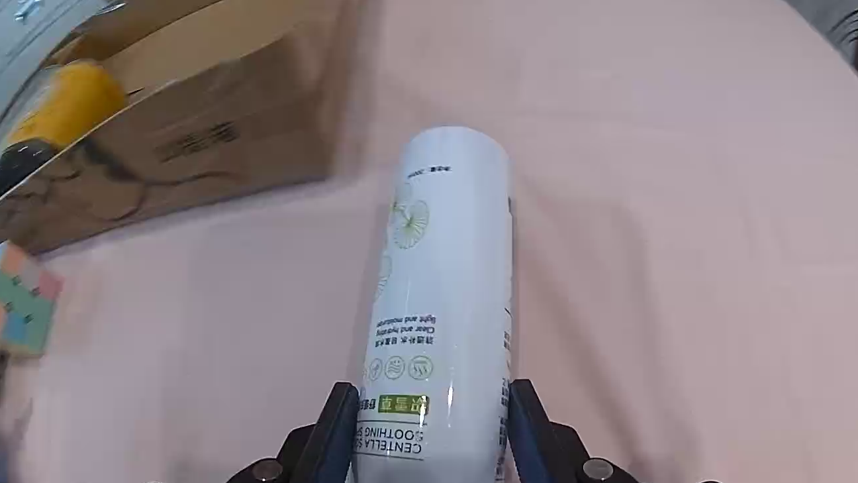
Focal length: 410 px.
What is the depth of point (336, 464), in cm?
8.9
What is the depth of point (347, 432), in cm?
10.2
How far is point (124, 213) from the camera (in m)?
0.190
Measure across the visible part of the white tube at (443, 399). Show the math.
True size ≈ 4.1 cm
Edge pixels: (360, 393), (506, 405)
Size in the image = √((506 − 360)² + (405 − 393)²) = 146 px
